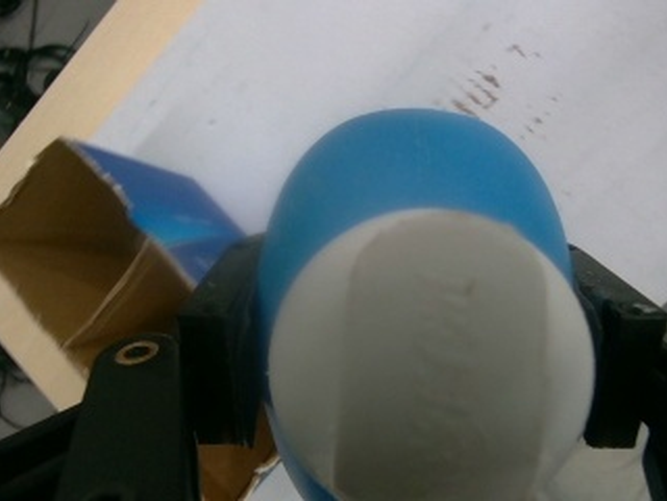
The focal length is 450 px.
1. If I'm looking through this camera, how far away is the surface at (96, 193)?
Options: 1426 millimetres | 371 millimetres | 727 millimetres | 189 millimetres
371 millimetres
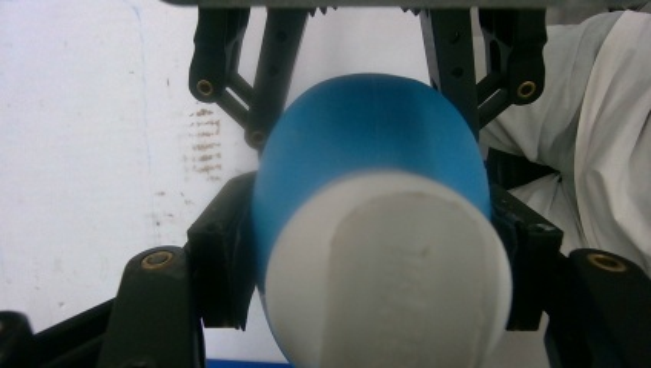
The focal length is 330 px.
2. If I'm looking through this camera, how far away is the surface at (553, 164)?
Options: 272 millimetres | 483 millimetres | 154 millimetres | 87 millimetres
483 millimetres
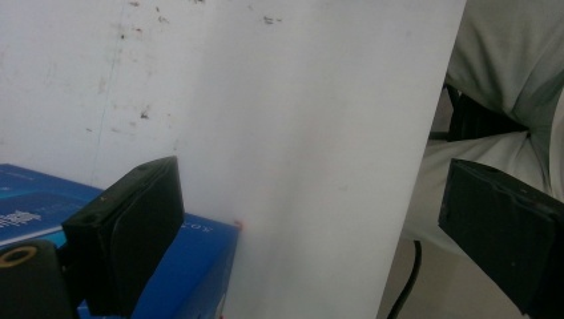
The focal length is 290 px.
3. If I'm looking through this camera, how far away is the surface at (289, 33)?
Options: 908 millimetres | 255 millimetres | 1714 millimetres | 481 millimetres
255 millimetres
